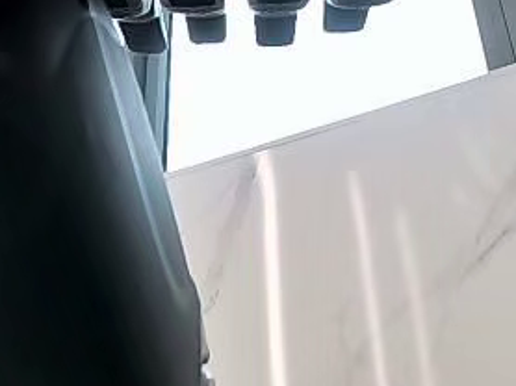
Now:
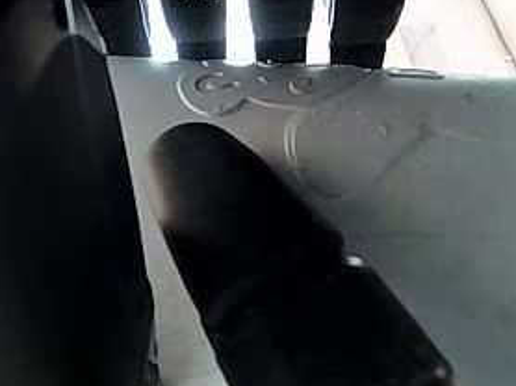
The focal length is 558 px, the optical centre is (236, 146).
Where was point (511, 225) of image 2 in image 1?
out of view
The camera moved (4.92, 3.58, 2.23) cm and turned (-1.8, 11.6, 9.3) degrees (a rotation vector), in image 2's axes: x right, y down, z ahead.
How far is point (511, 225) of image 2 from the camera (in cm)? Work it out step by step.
In image 1: out of view, so can't triangulate
Depth ≈ 8.7 cm
